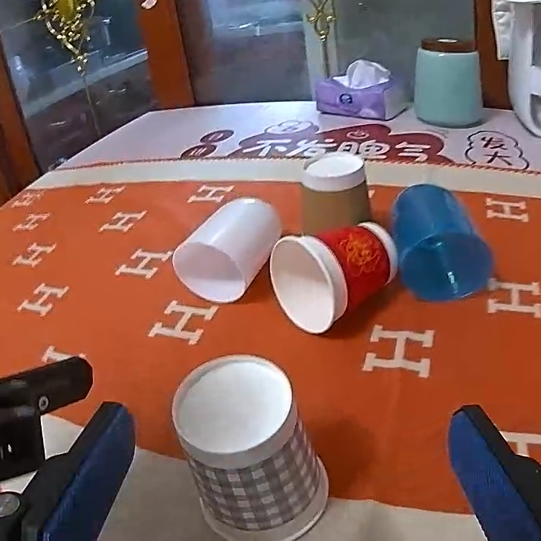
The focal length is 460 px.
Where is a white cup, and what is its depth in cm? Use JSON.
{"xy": [227, 258], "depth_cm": 36.8}
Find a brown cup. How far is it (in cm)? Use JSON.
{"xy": [334, 203], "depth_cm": 38.7}
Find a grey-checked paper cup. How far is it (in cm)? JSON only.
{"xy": [253, 455], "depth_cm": 18.3}
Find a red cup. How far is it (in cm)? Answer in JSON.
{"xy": [334, 281], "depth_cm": 31.5}
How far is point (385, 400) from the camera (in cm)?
29.7
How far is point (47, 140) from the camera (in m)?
1.312
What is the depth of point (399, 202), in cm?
40.9
